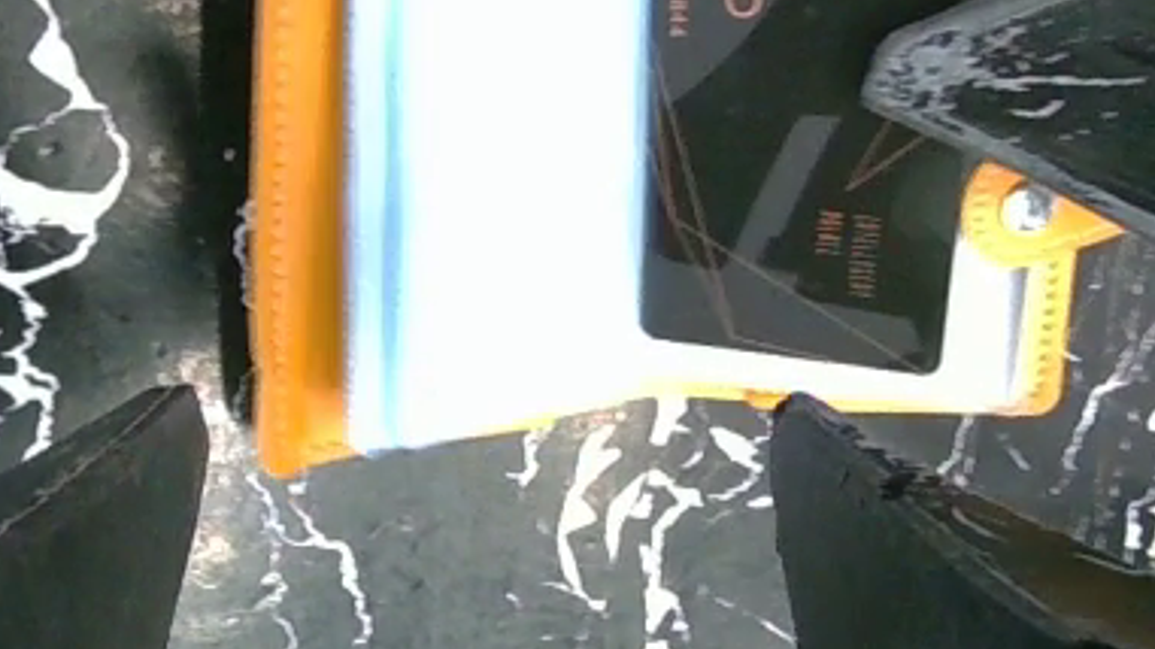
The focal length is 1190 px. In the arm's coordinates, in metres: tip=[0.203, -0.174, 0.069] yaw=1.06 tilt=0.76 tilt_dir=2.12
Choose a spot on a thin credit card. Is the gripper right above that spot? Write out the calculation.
Thin credit card: at (801, 216)
Spot straight below the gripper: (369, 335)
Gap right in the image ≈ 0.076 m
Gap up in the image ≈ 0.016 m
Image right, in the arm's axes = (cos(yaw), sin(yaw)) = (cos(1.06), sin(1.06)) = (0.489, 0.872)
Image up, in the arm's axes = (-sin(yaw), cos(yaw)) = (-0.872, 0.489)
Move = gap right * image right + gap up * image up = 0.076 * (0.489, 0.872) + 0.016 * (-0.872, 0.489) = (0.023, 0.074) m
Target = tip + move = (0.203, -0.174) + (0.023, 0.074) = (0.226, -0.100) m
Distance to move = sqrt(0.023^2 + 0.074^2) = 0.077 m
Lined up (within 0.02 m)? 0.077 >= 0.02, so no
